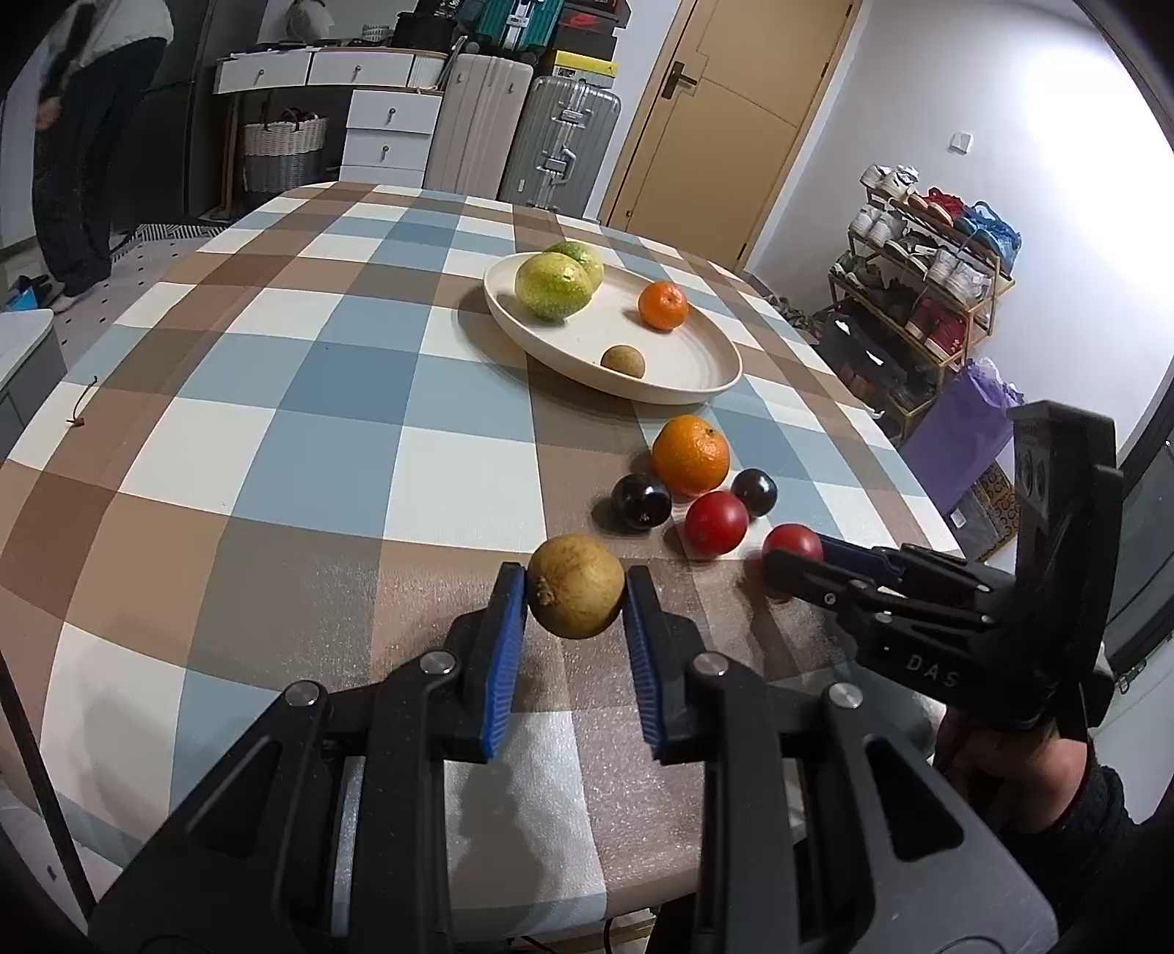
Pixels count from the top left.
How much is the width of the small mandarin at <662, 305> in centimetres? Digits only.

4.3

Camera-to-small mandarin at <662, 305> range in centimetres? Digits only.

34.8

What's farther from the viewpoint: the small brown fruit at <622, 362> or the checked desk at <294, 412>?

small brown fruit

